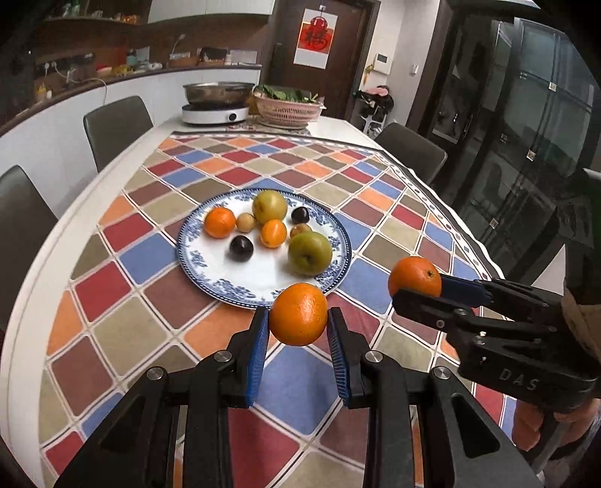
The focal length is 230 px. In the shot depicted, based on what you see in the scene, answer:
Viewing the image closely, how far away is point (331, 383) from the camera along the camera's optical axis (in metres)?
0.182

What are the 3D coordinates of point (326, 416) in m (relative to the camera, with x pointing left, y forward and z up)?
(-0.024, 0.159, -0.136)

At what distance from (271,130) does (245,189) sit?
455 mm

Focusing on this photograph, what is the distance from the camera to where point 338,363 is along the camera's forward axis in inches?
3.49

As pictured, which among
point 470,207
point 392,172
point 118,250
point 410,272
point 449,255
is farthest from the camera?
point 470,207

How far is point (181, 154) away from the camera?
1.510 feet

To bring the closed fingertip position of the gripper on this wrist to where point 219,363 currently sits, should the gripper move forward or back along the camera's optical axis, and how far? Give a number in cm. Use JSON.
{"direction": "back", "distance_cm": 5.7}

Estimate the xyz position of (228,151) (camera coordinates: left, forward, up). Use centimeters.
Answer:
(16.6, 49.5, 24.7)

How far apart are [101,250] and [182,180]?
0.204 m

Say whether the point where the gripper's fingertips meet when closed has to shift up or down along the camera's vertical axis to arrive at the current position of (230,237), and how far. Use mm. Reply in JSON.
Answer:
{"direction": "up", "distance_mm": 58}

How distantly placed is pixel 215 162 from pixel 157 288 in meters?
0.328

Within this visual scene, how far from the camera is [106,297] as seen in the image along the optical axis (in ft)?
0.621

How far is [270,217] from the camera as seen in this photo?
11.31 inches

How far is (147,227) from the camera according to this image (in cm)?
27.6

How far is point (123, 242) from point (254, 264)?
190mm

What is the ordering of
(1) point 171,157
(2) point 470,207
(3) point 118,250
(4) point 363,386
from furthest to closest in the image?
(2) point 470,207 → (1) point 171,157 → (3) point 118,250 → (4) point 363,386

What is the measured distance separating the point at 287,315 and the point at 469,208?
162.7 centimetres

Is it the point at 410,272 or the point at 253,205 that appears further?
the point at 253,205

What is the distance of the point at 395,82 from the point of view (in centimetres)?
161.6

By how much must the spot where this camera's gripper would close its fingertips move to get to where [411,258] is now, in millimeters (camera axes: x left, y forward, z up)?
(-81, 19, 32)

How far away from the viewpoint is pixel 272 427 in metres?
0.146

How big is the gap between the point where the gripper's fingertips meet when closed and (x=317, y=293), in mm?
20

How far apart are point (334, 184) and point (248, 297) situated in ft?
1.069

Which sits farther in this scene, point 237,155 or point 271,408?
point 237,155

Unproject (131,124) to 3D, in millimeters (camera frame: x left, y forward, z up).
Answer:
(646, 614, 510)

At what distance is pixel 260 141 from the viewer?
0.579 metres

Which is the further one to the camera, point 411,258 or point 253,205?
point 253,205
